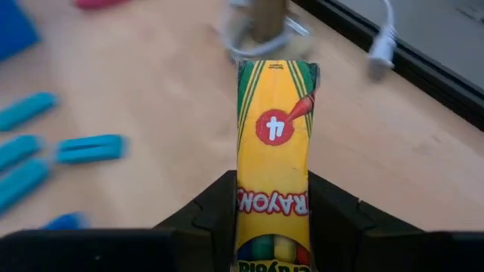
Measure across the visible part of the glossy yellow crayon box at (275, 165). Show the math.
Physical size ≈ 2.4 cm
Opposite edges: (237, 165), (306, 166)
Apparent size = √((306 - 237)² + (166 - 165)²) = 69 px
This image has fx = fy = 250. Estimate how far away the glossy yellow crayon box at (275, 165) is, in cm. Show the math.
Distance = focal length × physical size / apparent size = 250 × 2.4 / 69 = 8.7 cm
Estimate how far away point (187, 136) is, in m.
0.230
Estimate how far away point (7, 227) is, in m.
0.198
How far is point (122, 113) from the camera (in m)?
0.249
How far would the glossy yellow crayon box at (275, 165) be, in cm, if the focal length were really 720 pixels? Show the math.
Distance = focal length × physical size / apparent size = 720 × 2.4 / 69 = 25.0 cm
